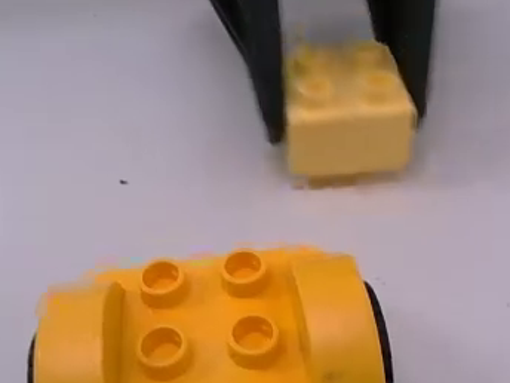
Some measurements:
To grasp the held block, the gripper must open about 3.3 cm.
